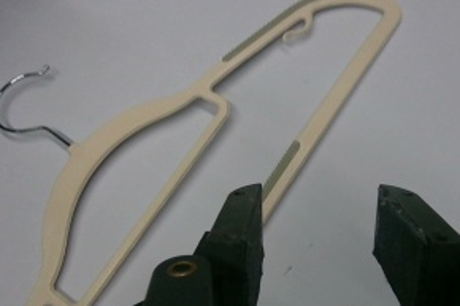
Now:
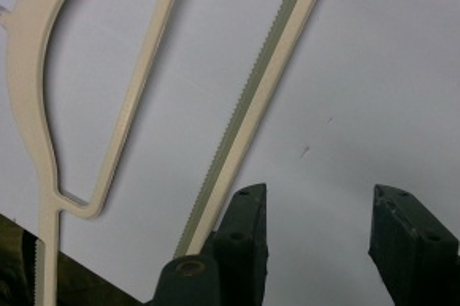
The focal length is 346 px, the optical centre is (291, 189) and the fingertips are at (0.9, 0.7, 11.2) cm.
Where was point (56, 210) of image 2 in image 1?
[43, 304]
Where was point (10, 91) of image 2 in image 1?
[50, 198]
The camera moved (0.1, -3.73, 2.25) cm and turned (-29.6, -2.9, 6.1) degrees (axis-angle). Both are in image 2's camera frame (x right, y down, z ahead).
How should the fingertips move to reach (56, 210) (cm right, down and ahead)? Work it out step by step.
In image 1: (43, 304)
Lens distortion: small
Without the rotation = (43, 304) rotated by (29.6, 2.9, -6.1) degrees = (83, 143)
Parallax in y = 143 - 210 = -67 px
Pixels from centre = 143 - 189 = -46 px
Depth = (focal length × move down - pixels from centre × move ahead) / parallax = (346 × (-3.73) - (-46) × 2.25) / (-67) = (-1290.58 - (-103.5)) / (-67) = -1187.08 / (-67) = 17.7 cm
Right of the camera = (x - centre x) × depth / focal length = (56 - 291) × 17.7 / 346 = -12.0 cm
Down from the camera = (y - centre y) × depth / focal length = (210 - 189) × 17.7 / 346 = 1.1 cm
From the fingertips = (right, down, depth) - fingertips = (-12.0, 1.1, 17.7) - (0.9, 0.7, 11.2) = (-12.9, 0.4, 6.5) cm
Would the fingertips close on that exact spot? no
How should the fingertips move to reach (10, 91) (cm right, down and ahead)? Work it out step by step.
In image 1: (50, 198)
Lens distortion: small
Without the rotation = (50, 198) rotated by (29.6, 2.9, -6.1) degrees = (44, 37)
Parallax in y = 37 - 91 = -54 px
Pixels from centre = 37 - 189 = -152 px
Depth = (focal length × move down - pixels from centre × move ahead) / parallax = (346 × (-3.73) - (-152) × 2.25) / (-54) = (-1290.58 - (-342)) / (-54) = -948.58 / (-54) = 17.6 cm
Right of the camera ≈ -14.5 cm
Down from the camera ≈ -5.1 cm
From the fingertips = (right, down, depth) - fingertips = (-14.5, -5.1, 17.6) - (0.9, 0.7, 11.2) = (-15.4, -5.8, 6.4) cm
Would the fingertips close on that exact spot? no
